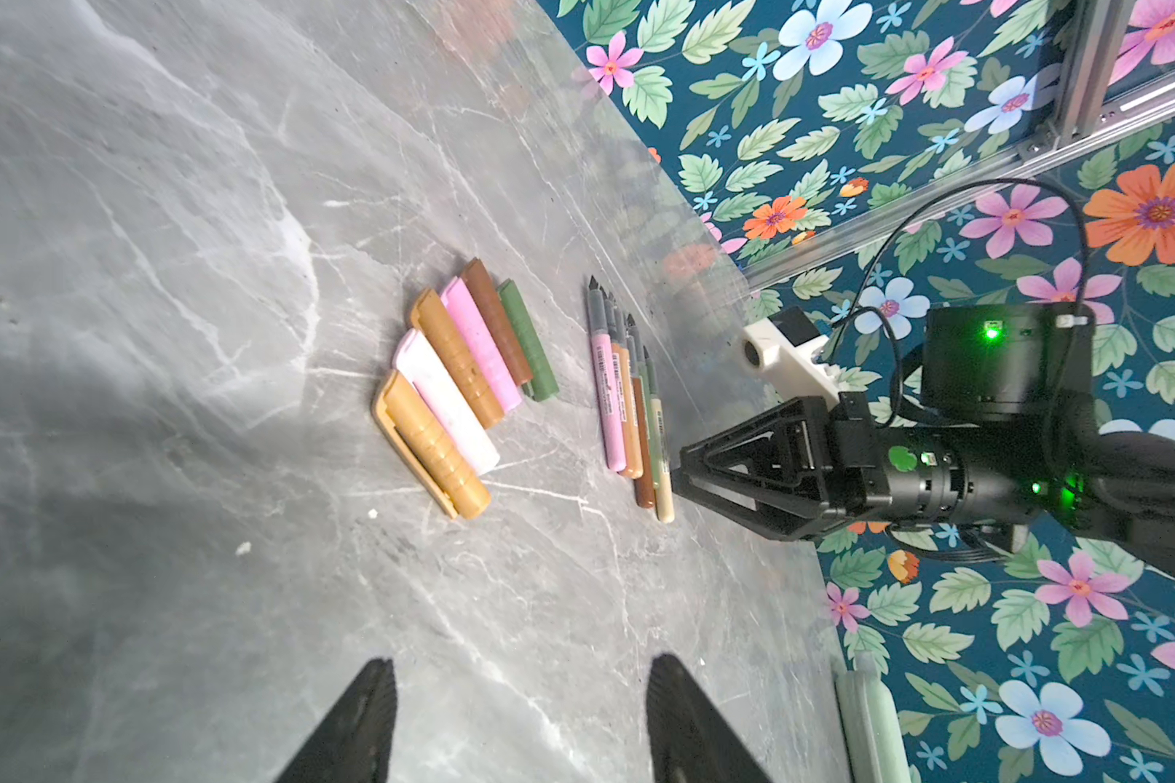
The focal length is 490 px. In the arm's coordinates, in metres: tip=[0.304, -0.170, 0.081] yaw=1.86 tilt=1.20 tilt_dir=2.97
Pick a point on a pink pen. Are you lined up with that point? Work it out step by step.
Pink pen: at (455, 296)
Going straight down, the gripper lands at: (323, 696)
Error right in the picture ≈ 0.019 m
Error up in the picture ≈ 0.138 m
Picture right, in the arm's axes = (cos(yaw), sin(yaw)) = (cos(1.86), sin(1.86)) = (-0.285, 0.958)
Picture up, in the arm's axes = (-sin(yaw), cos(yaw)) = (-0.958, -0.285)
Move = error right × picture right + error up × picture up = 0.019 × (-0.285, 0.958) + 0.138 × (-0.958, -0.285) = (-0.138, -0.021) m
New position = tip + move = (0.304, -0.170) + (-0.138, -0.021) = (0.166, -0.191) m
Distance to move = √((-0.138)² + (-0.021)²) = 0.140 m
Lined up (within 0.02 m)? 0.140 ≥ 0.02, so no
